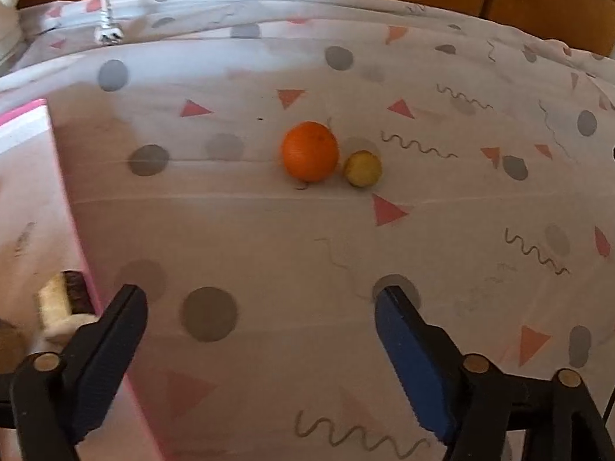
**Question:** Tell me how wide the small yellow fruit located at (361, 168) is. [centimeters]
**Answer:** 2.6cm.

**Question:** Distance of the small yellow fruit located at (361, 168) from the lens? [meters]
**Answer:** 0.227m.

